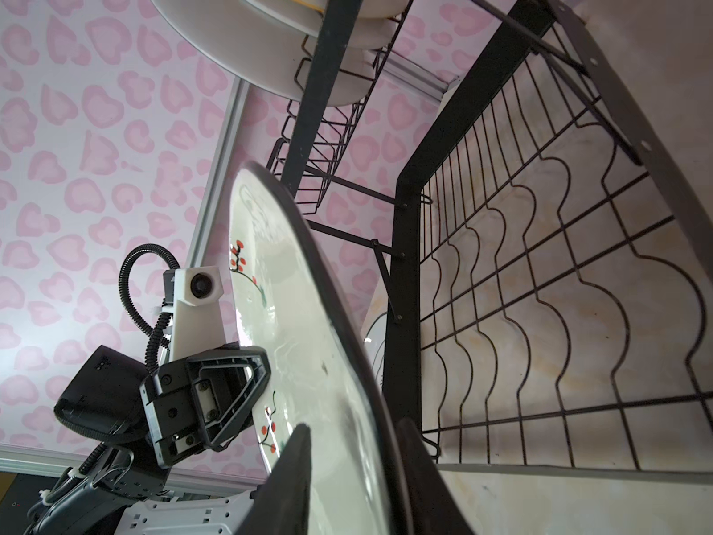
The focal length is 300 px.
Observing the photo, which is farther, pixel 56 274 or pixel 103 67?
pixel 56 274

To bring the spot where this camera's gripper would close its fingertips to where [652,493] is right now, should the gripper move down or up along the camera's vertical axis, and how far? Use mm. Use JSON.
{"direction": "down", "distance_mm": 68}

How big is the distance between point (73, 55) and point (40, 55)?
5.3 centimetres

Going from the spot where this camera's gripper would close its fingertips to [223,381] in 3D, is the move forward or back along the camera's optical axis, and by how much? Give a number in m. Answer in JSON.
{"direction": "forward", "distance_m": 0.137}

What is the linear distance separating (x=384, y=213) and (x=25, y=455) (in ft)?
3.22

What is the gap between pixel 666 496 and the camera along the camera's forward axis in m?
0.17

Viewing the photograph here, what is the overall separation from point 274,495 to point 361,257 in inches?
27.11

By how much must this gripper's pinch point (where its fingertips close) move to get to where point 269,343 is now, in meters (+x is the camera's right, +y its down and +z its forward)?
(-0.047, -0.010, 0.077)

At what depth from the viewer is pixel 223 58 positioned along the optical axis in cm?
20.5

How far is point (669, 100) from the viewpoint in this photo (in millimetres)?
217

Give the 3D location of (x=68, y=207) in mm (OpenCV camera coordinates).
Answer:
(-589, -115, 595)

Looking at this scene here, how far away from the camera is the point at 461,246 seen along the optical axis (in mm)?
370

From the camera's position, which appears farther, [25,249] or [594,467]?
[25,249]

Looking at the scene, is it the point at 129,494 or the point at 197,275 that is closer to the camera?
the point at 197,275

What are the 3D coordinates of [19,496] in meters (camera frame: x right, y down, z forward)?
(-0.822, 0.523, 0.701)

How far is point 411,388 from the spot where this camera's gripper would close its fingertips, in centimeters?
28.6

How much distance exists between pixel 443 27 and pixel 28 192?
836 millimetres

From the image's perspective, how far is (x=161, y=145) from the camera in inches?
23.90

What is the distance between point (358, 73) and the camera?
0.25m

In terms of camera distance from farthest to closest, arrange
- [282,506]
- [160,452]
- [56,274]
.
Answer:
[56,274] → [160,452] → [282,506]

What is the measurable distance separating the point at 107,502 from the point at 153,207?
1.646 feet

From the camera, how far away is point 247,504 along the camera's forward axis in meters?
0.44

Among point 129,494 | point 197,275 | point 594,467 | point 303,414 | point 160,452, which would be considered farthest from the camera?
point 129,494

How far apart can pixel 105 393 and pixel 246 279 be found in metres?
0.20

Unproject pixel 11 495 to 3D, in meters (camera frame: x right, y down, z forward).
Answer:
(-0.839, 0.519, 0.698)

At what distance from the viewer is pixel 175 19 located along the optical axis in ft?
0.65

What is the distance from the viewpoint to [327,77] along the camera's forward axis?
0.661 feet
